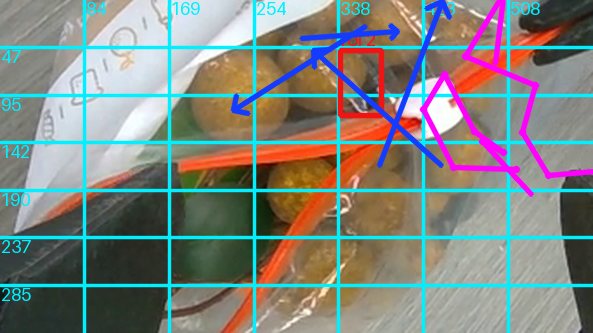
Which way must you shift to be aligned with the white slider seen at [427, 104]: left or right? Relative to my fingers, the white slider seen at [427, 104] is on my right.
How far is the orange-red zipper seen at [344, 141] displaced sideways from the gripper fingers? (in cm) The side offset from the fingertips to the orange-red zipper seen at [344, 141] works out to 0.7 cm left.
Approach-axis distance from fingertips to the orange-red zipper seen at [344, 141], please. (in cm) To be level with the orange-red zipper seen at [344, 141], the gripper must still advance 1.7 cm.
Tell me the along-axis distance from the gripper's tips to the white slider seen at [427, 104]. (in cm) Ignoring sideways offset, the white slider seen at [427, 104] is ahead of the fingertips along the gripper's pointing direction by 2.5 cm.
